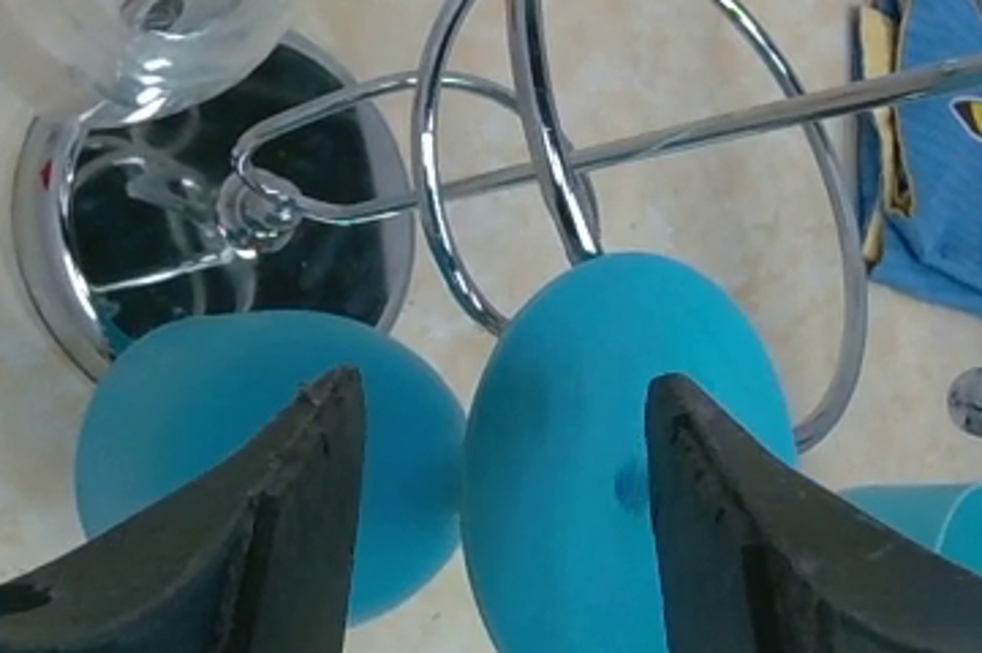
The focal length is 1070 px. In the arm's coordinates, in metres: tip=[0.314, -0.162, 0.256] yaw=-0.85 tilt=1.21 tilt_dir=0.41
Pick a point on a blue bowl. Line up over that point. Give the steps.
Blue bowl: at (556, 480)
Where the gripper would land: (488, 402)
Error right in the image ≈ 0.009 m
Error up in the image ≈ -0.011 m
Image right, in the arm's axes = (cos(yaw), sin(yaw)) = (cos(-0.85), sin(-0.85)) = (0.660, -0.751)
Image up, in the arm's axes = (-sin(yaw), cos(yaw)) = (0.751, 0.660)
Move = error right × image right + error up × image up = 0.009 × (0.660, -0.751) + (-0.011) × (0.751, 0.660) = (-0.002, -0.014) m
Target = tip + move = (0.314, -0.162) + (-0.002, -0.014) = (0.312, -0.176) m
Length of the move = √((-0.002)² + (-0.014)²) = 0.014 m
Lined up to begin with (within 0.02 m)? 0.014 < 0.02, so yes
